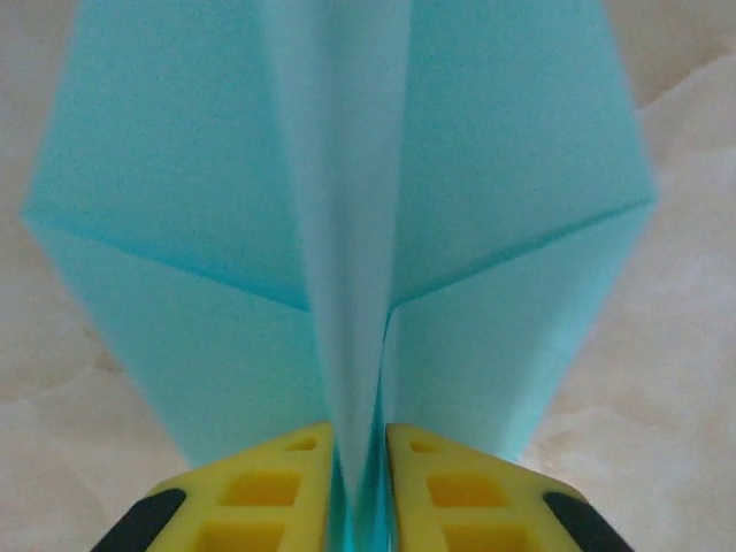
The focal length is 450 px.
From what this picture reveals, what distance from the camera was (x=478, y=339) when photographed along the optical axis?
3.72 inches

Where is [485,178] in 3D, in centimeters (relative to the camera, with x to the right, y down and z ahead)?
(2.5, -2.0, 8.9)

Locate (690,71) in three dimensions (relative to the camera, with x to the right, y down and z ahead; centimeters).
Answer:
(6.5, -4.1, 8.8)

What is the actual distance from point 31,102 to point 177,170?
3.1 cm

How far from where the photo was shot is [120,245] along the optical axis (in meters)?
0.089

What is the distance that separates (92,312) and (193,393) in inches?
1.06

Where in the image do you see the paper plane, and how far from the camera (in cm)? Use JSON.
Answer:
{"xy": [345, 196], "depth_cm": 8.8}

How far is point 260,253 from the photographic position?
90 millimetres

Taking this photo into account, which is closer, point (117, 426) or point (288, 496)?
point (288, 496)

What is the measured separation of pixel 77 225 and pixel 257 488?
61 mm

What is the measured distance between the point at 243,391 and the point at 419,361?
3.7 centimetres

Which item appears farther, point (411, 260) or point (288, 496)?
point (411, 260)

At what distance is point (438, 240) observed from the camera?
91 mm

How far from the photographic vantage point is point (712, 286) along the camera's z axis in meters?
0.096

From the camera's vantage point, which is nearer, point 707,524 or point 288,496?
point 288,496

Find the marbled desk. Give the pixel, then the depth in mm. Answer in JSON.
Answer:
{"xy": [690, 345], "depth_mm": 99}

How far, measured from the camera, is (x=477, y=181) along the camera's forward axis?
0.089m

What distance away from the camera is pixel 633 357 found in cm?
9.9

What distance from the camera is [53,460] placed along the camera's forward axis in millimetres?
100
